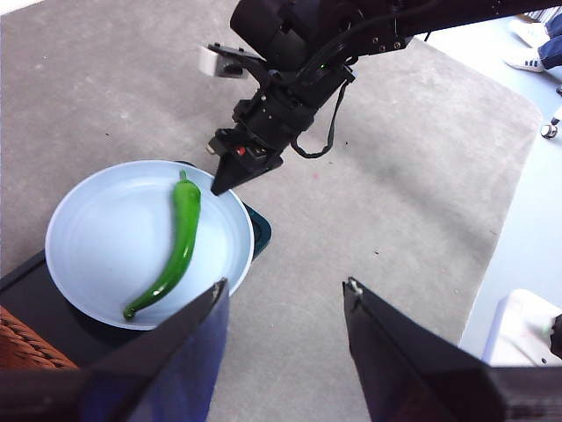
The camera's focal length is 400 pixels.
Comparing the wicker basket at (23, 352) with the blue plate at (97, 236), which one lies farther from the fingertips of the gripper?
the blue plate
Which way must the green pepper at (176, 251) move, left or right in the image, to line up with the gripper?
right
can you tell me if the wicker basket at (23, 352) is down or up from the green pepper at (176, 251) in the picture?
down
